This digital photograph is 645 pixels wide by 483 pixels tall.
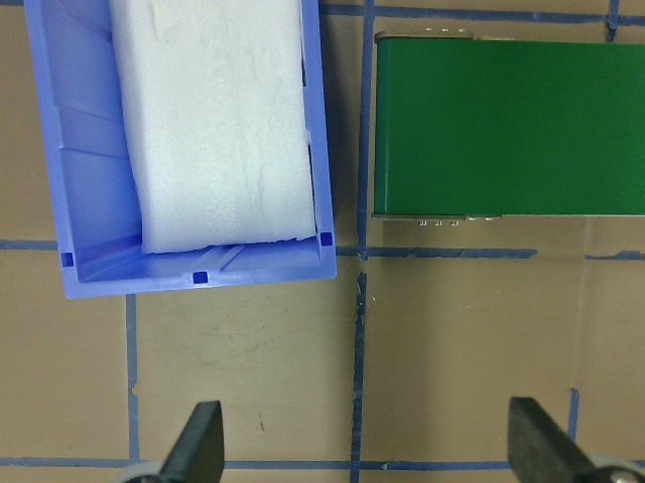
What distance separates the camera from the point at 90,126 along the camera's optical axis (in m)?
0.38

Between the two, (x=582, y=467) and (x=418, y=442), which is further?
(x=418, y=442)

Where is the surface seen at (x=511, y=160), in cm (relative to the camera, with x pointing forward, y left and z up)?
(41.1, -15.8, 7.1)

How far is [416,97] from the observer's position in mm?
400

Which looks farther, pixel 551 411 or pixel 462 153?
pixel 551 411

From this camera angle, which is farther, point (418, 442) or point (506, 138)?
point (418, 442)

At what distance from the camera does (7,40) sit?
45.4 centimetres

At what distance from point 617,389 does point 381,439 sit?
0.27 meters

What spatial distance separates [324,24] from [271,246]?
8.78 inches

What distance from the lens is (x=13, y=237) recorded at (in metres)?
0.48

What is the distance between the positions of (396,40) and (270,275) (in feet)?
0.73

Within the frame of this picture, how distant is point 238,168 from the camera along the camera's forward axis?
433 mm

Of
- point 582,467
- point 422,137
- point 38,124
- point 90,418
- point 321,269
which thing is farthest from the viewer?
point 90,418

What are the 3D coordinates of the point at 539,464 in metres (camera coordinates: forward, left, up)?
(0.123, -0.055, -0.058)

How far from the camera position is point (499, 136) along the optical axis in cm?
40.8

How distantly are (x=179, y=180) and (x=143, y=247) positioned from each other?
0.244ft

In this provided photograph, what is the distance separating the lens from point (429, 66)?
398 mm

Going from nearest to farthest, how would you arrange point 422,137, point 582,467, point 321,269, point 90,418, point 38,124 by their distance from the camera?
point 582,467 < point 321,269 < point 422,137 < point 38,124 < point 90,418

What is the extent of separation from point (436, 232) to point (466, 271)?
52 mm

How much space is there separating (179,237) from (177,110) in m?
0.12

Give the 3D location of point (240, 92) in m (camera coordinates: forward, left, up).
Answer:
(0.425, 0.082, 0.136)

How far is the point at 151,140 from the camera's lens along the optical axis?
1.406 feet

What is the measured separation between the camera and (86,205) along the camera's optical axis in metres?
0.37
